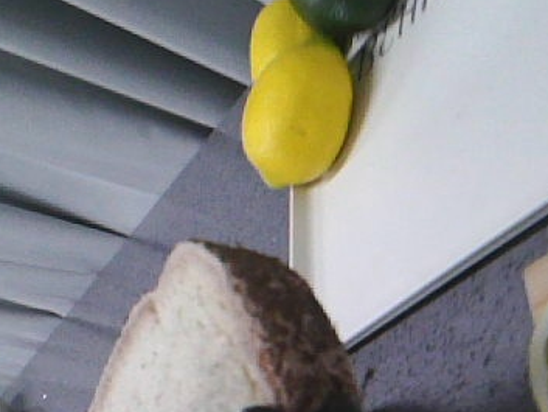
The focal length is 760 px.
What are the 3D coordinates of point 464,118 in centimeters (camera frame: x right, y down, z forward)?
(9.1, -4.1, 36.6)

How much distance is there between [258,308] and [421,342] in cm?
22.4

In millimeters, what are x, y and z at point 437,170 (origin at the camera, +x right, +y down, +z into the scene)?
(79, -17, 370)

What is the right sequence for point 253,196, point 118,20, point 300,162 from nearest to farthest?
point 300,162, point 253,196, point 118,20

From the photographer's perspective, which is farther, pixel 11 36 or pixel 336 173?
pixel 11 36

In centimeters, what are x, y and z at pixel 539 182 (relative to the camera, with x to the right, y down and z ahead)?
(10.6, -0.9, 30.4)

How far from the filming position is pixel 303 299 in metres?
0.131

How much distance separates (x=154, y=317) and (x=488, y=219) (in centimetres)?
19.6

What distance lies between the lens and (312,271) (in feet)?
1.451

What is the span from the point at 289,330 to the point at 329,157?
331 millimetres

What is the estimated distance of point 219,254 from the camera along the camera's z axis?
5.57 inches

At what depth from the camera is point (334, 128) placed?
0.441 meters

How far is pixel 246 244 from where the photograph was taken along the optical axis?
556 mm

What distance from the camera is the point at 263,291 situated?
13.0 cm

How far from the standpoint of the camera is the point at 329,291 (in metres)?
0.420

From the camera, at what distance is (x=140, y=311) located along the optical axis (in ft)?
0.578

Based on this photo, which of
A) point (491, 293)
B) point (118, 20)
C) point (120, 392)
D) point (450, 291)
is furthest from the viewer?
point (118, 20)

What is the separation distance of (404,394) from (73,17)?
1.497ft

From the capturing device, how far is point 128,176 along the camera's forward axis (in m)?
0.767

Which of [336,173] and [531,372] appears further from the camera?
[336,173]

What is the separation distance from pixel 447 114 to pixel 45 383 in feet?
2.496

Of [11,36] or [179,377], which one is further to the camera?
[11,36]

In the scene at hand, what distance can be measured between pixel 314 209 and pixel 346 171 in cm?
3.4
